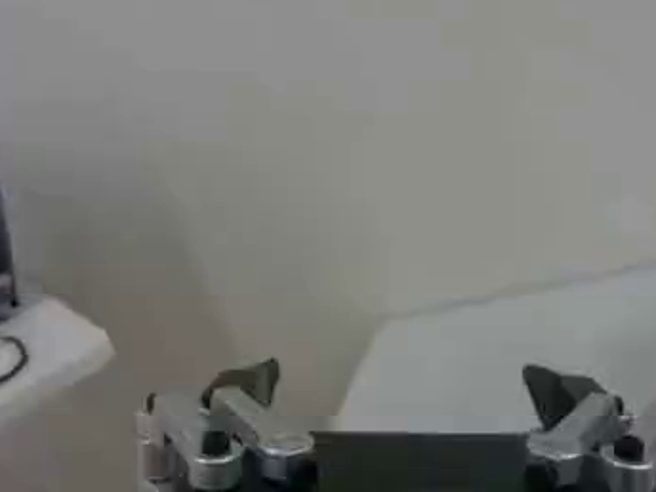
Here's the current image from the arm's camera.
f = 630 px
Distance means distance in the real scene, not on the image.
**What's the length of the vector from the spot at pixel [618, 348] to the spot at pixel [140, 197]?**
about 0.655 m

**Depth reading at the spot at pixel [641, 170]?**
about 0.677 m

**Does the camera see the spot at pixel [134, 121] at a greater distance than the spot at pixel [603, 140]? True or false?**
true

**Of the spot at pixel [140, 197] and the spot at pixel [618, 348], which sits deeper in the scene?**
the spot at pixel [140, 197]

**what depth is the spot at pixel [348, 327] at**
about 0.884 m

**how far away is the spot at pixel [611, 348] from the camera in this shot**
about 0.600 m

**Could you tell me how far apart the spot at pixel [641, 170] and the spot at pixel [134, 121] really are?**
about 0.648 m

